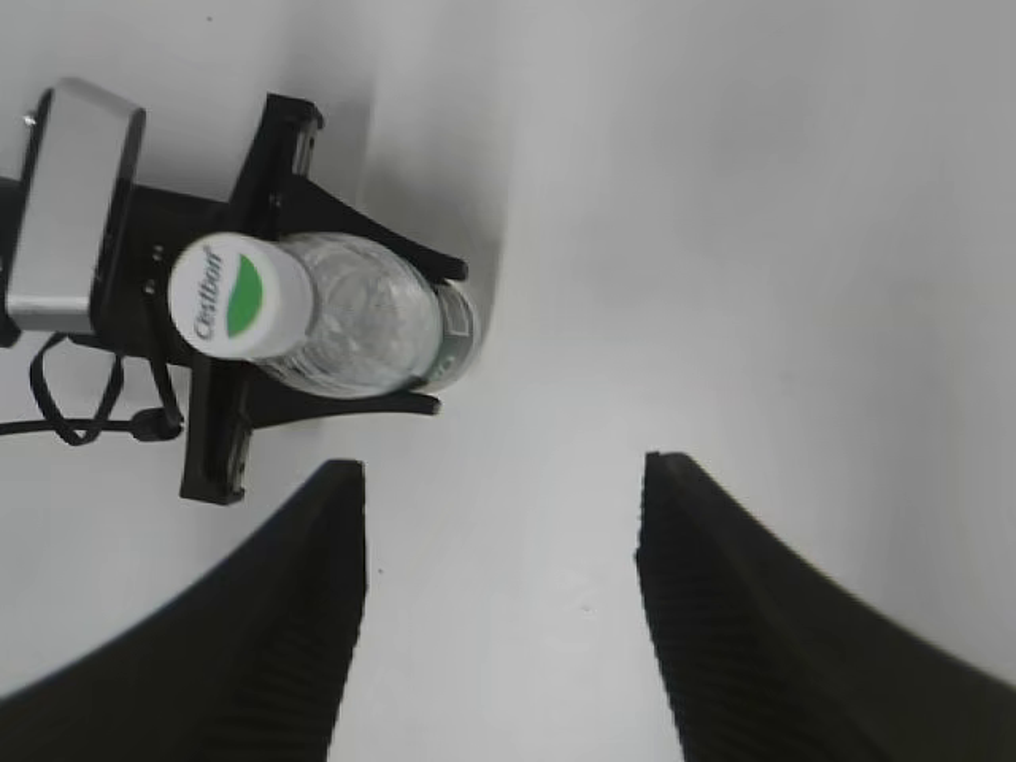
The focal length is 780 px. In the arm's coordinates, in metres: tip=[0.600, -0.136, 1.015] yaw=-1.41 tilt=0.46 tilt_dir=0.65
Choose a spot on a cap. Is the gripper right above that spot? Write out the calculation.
Cap: pixel (230, 288)
Spot straight below the gripper: (611, 393)
Error right in the picture ~ -0.081 m
Error up in the picture ~ 0.039 m
Picture right, in the arm's axes = (cos(yaw), sin(yaw)) = (cos(-1.41), sin(-1.41)) = (0.160, -0.987)
Picture up, in the arm's axes = (-sin(yaw), cos(yaw)) = (0.987, 0.160)
Move = error right * picture right + error up * picture up = -0.081 * (0.160, -0.987) + 0.039 * (0.987, 0.160) = (0.026, 0.086) m
Goal = tip + move = (0.600, -0.136) + (0.026, 0.086) = (0.626, -0.050) m
Distance to move = sqrt(0.026**2 + 0.086**2) = 0.090 m
Lined up (within 0.02 m)? 0.090 >= 0.02, so no
